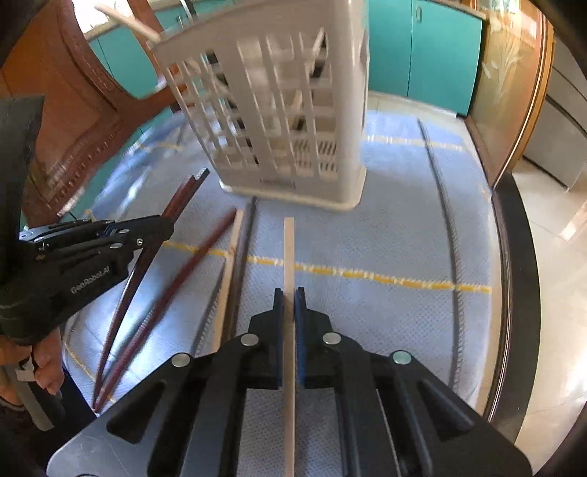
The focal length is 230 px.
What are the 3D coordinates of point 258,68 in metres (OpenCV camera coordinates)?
(-0.017, -0.091, 0.096)

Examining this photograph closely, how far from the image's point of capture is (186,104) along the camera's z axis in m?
0.135

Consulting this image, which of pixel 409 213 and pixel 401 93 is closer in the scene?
pixel 409 213

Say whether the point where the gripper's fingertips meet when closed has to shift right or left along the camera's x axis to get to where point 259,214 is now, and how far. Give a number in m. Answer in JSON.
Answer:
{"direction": "left", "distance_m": 0.026}

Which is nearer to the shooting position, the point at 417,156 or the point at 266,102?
the point at 266,102

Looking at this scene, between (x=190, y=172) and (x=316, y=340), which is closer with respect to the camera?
(x=316, y=340)

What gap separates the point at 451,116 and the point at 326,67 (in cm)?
151.8

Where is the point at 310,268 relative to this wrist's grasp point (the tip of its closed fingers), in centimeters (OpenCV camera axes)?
(1.2, -1.6, 2.2)

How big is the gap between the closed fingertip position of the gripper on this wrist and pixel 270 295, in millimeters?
21

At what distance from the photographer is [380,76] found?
1035mm

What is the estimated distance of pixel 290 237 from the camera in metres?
0.162

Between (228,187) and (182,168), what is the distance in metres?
0.082

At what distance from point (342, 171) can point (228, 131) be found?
3.38 inches

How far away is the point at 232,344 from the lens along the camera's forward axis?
0.079 m

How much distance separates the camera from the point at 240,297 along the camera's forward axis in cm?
14.7

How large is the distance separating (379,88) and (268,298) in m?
1.486

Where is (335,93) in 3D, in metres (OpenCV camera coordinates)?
(0.023, -0.073, 0.096)

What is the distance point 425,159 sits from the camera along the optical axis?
0.605ft

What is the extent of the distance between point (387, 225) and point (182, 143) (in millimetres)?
274

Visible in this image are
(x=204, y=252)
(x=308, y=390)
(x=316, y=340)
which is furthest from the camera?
(x=204, y=252)

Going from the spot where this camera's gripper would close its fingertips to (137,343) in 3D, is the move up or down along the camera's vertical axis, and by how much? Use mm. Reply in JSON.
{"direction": "down", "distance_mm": 47}

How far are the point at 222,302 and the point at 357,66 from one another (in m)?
0.162

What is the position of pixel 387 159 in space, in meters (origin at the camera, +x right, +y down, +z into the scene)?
(0.093, -0.075, 0.194)

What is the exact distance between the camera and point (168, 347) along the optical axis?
0.430 feet

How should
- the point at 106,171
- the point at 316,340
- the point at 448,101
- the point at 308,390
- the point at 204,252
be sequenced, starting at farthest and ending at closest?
the point at 448,101
the point at 106,171
the point at 204,252
the point at 308,390
the point at 316,340

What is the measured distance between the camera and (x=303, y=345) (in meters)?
0.082

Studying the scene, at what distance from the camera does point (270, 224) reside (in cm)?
17.8
